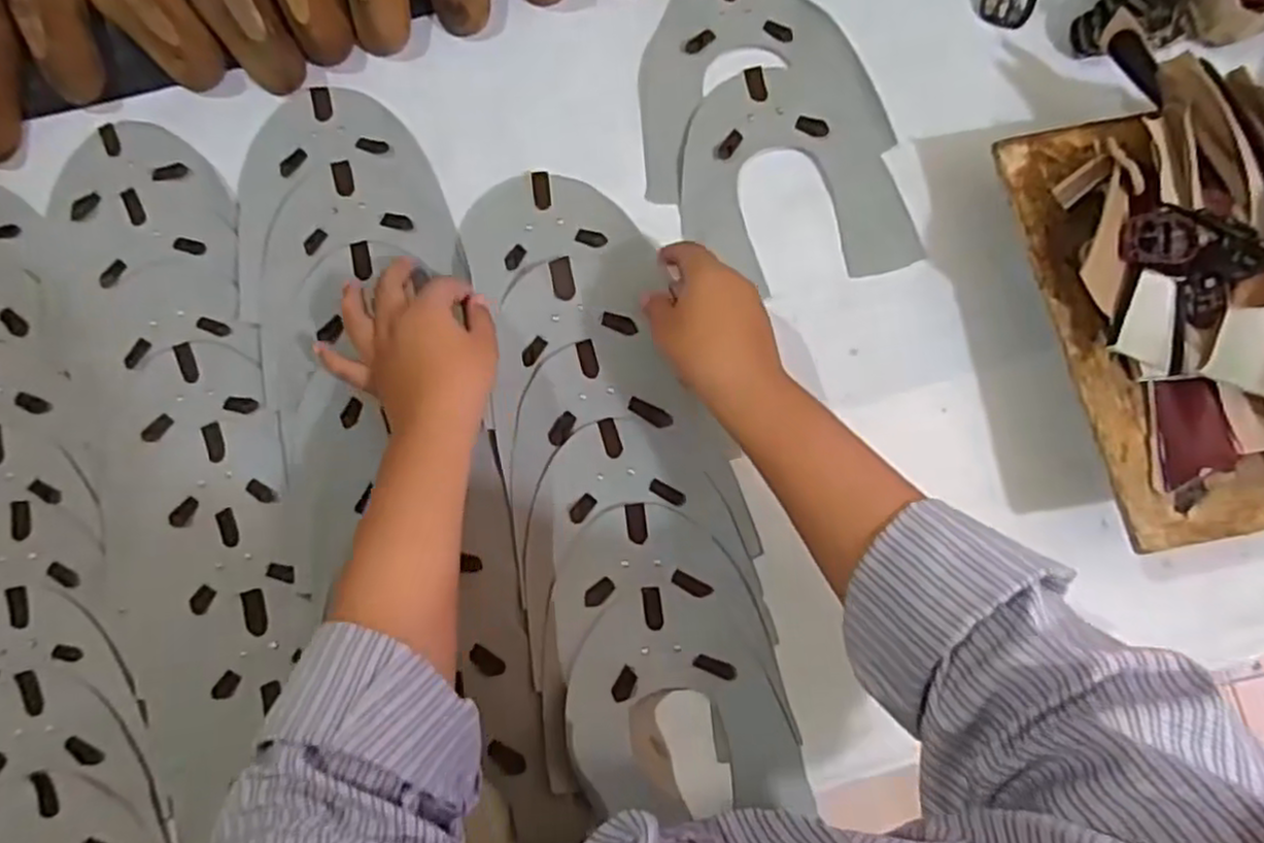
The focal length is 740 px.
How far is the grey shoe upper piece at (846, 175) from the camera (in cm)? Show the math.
Edges: (679, 217), (912, 218)
True size ≈ 15.8 cm
Size in the image = sqrt((912 - 679)^2 + (218 - 217)^2) = 233 px
Depth = focal length * true size / size in the image = 740 * 15.8 / 233 = 50.2 cm
